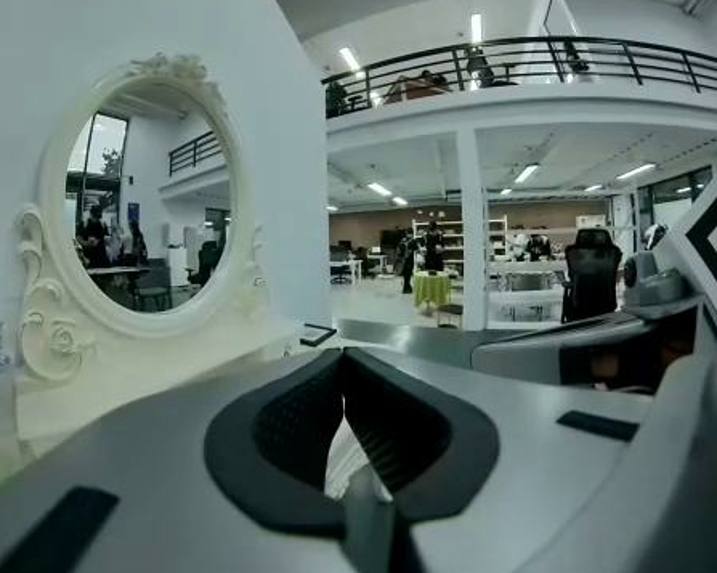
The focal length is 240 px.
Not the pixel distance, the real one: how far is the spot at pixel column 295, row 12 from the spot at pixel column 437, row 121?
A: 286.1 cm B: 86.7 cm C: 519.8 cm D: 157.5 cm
A
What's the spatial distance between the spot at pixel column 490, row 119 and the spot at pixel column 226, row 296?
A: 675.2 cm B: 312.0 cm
B
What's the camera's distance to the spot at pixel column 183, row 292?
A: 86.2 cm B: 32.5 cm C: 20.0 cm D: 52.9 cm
D
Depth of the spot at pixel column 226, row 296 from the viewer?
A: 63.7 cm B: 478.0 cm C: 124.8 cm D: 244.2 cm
A
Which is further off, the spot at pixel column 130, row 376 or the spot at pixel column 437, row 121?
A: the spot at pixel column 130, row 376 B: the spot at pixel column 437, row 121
B
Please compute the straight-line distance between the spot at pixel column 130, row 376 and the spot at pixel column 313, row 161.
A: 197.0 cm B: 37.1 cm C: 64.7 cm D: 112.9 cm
D
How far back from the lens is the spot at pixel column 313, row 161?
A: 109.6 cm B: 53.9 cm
A
